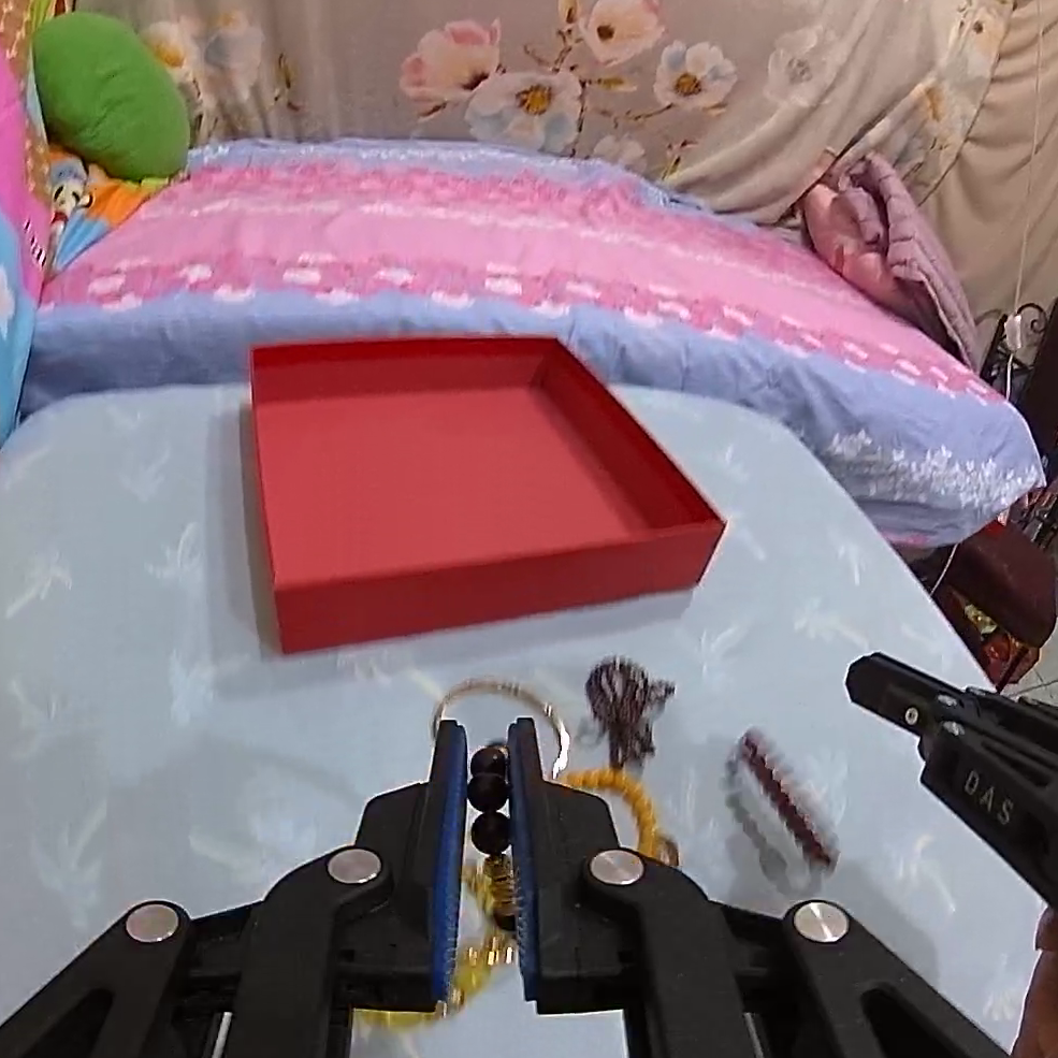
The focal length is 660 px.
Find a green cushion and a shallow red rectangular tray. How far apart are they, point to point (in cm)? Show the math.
Green cushion: pixel (111, 103), depth ≈ 63.4 cm
Shallow red rectangular tray: pixel (433, 482), depth ≈ 42.3 cm
Offset across the image ≈ 75.8 cm
Depth offset = 63.4 − 42.3 = 21.1 cm
Distance = √(offset across the image² + depth offset²) = √(75.8² + 21.1²) = 78.7 cm
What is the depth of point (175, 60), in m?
0.794
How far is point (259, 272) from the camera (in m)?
0.561
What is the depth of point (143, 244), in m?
0.602
